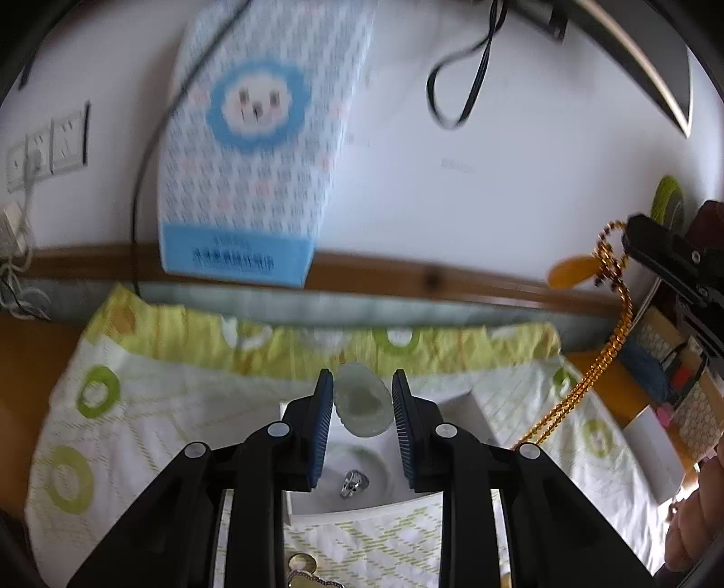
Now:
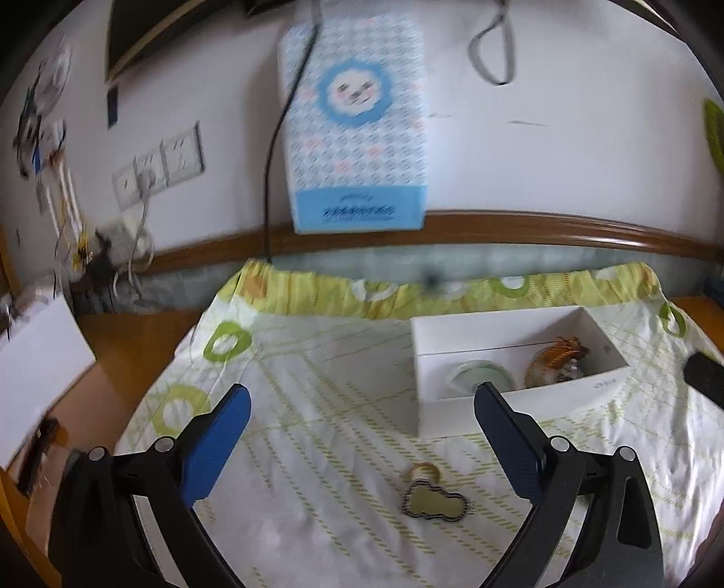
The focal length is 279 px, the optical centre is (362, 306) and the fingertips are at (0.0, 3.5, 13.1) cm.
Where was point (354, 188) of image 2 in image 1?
[231, 231]
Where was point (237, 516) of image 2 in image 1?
out of view
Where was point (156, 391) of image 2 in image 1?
[41, 454]
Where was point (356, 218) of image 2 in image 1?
[231, 265]
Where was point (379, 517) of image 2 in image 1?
out of view
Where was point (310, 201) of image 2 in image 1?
[179, 238]
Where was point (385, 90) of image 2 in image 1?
[296, 111]
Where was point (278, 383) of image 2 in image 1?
[150, 453]
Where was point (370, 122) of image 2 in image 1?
[267, 150]
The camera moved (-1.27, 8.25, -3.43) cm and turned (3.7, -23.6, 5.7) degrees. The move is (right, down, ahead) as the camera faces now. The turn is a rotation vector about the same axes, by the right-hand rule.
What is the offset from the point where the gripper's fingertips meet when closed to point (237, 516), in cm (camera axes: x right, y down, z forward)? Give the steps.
In image 1: out of view, so can't triangulate
Depth by eye: about 13.8 cm
Right of the camera: about -8.7 cm
Down from the camera: about 14.6 cm
From the fingertips = (right, down, depth) - fingertips = (-8.7, 14.6, 13.8) - (0.0, 3.5, 13.1) = (-8.7, 11.1, 0.7) cm
Between the fingers? no
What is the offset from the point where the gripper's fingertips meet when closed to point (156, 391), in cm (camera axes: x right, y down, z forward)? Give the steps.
In image 1: (41, 454)
Lens distortion: too large to triangulate
Depth by eye: about 21.2 cm
Right of the camera: about -20.6 cm
Down from the camera: about 8.5 cm
From the fingertips = (right, down, depth) - fingertips = (-20.6, 8.5, 21.2) - (0.0, 3.5, 13.1) = (-20.6, 5.0, 8.1) cm
Between the fingers? no
